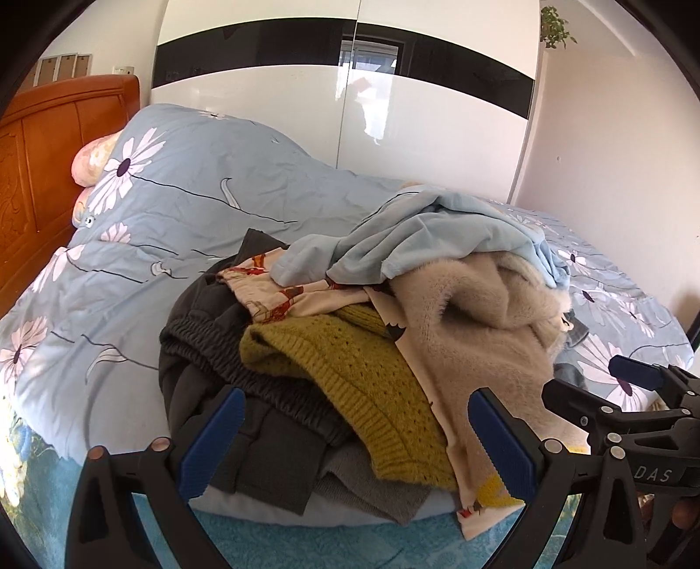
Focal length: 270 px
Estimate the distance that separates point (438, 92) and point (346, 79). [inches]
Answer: around 17.5 inches
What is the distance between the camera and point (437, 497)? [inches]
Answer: around 6.9 inches
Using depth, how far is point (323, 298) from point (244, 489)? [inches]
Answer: around 7.1 inches
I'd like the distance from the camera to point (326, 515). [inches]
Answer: around 6.5 inches
